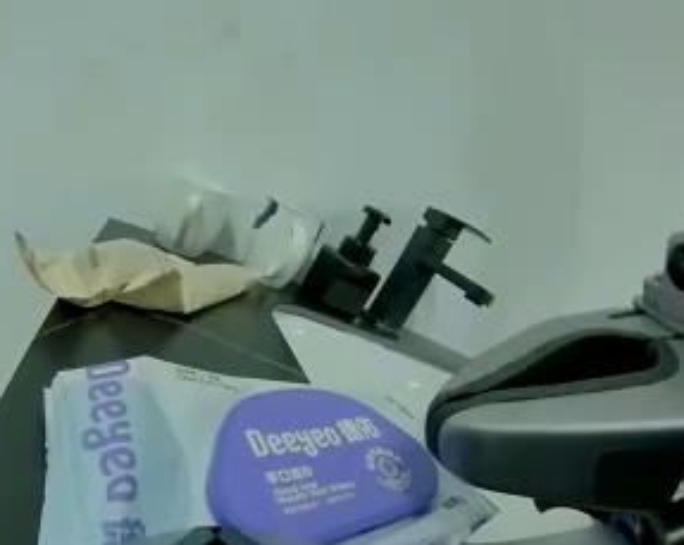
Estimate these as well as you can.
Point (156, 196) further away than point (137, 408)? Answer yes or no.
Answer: yes
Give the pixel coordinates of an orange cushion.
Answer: I don't see an orange cushion.
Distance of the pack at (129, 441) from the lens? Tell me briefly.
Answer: I'd estimate 3.4in.
